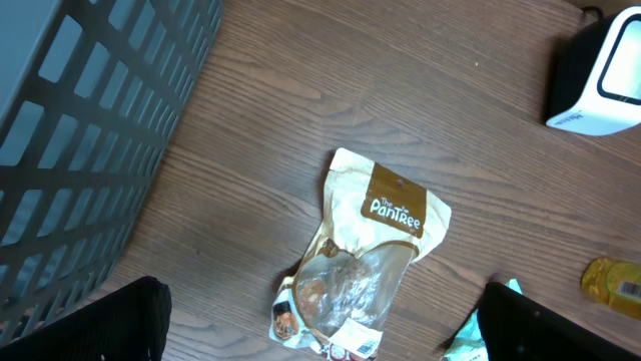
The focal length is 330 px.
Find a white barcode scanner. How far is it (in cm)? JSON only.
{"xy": [595, 96], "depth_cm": 35.3}
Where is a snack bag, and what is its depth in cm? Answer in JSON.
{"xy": [386, 219], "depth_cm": 33.1}
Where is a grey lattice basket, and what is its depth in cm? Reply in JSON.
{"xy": [103, 56], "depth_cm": 16.3}
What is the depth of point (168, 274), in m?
0.351
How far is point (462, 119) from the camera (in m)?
0.401
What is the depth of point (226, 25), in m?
0.369
